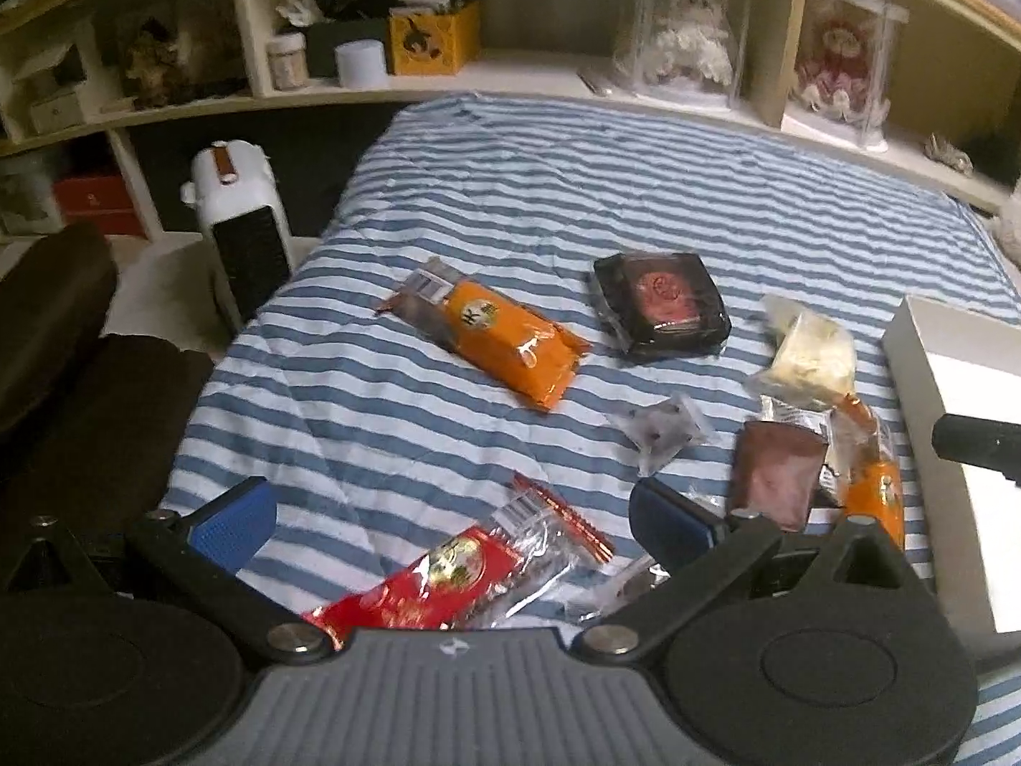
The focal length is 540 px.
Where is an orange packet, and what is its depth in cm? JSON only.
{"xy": [531, 353], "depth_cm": 29.9}
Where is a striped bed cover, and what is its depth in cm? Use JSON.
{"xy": [383, 443], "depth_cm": 27.6}
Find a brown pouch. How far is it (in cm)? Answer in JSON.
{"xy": [778, 460], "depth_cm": 25.5}
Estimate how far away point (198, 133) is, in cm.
76.3
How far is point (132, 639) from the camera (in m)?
0.05
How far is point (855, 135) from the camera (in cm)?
51.9
